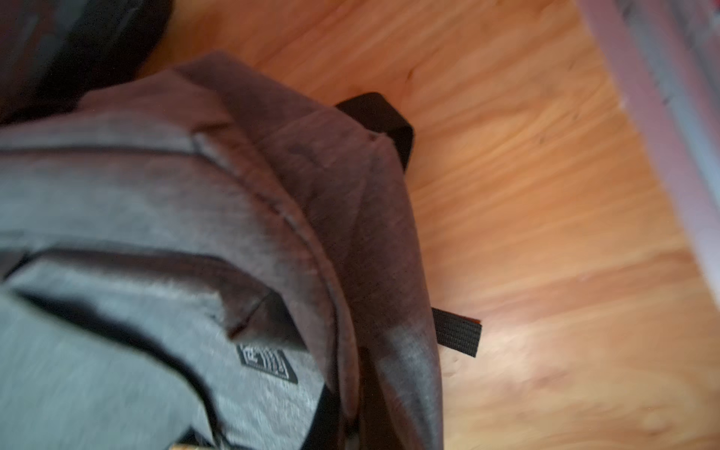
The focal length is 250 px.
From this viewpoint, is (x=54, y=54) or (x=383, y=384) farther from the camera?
(x=54, y=54)

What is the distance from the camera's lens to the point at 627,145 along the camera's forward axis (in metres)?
0.152

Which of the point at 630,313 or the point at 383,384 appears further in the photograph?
the point at 630,313

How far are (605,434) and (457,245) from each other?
0.152 m

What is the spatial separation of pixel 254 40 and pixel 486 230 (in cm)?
24.3

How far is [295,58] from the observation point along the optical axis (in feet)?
0.696

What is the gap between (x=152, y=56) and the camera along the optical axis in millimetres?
260

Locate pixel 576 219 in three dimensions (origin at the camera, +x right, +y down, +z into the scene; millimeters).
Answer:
(146, 1, 163)

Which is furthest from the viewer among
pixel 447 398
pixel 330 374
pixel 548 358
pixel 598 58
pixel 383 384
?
pixel 447 398

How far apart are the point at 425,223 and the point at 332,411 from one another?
14.9 cm

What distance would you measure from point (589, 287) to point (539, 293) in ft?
0.092

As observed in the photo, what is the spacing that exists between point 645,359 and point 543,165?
131mm

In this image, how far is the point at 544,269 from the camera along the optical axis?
0.172 m

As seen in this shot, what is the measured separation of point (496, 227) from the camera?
178 millimetres

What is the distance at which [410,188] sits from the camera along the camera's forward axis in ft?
0.638

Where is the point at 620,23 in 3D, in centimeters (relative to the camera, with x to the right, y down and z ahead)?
(15.8, -10.7, 14.8)

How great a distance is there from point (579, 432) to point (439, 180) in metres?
0.192

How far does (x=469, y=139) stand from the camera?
0.178 meters

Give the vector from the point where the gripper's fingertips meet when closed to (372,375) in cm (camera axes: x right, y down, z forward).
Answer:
(0.7, -0.5, -1.8)

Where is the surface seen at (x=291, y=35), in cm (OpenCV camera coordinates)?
(-5.1, -14.3, 21.1)

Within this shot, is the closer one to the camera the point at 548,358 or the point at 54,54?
the point at 548,358

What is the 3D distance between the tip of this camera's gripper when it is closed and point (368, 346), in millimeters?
28

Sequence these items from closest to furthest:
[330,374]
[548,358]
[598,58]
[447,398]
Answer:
[330,374] → [598,58] → [548,358] → [447,398]

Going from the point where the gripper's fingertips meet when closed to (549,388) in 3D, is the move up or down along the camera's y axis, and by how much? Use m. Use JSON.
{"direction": "down", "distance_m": 0.063}

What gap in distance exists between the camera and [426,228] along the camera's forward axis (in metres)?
0.194

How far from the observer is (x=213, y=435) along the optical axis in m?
0.164

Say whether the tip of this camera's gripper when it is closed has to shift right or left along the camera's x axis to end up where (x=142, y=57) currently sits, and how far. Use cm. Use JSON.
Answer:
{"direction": "left", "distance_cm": 21.0}
